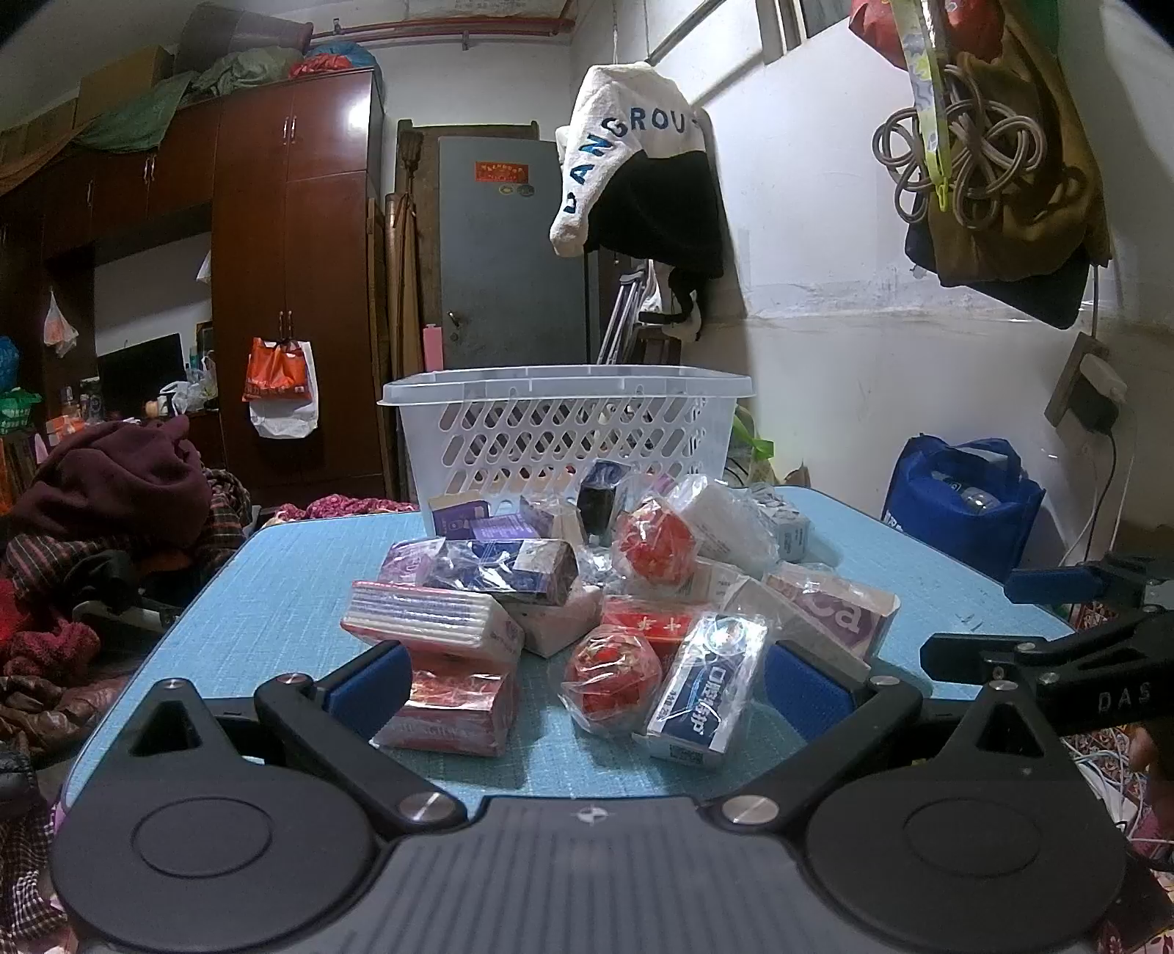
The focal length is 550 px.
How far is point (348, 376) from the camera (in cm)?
221.1
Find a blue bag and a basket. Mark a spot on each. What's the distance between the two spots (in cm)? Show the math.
Blue bag: at (927, 508), depth ≈ 66.8 cm
Basket: at (503, 435), depth ≈ 38.6 cm
Difference in the image plane ≈ 53.9 cm
Depth difference = 66.8 − 38.6 = 28.2 cm
Total distance = √(difference in the image plane² + depth difference²) = √(53.9² + 28.2²) = 60.8 cm
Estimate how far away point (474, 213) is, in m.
2.409
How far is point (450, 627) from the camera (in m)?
0.224
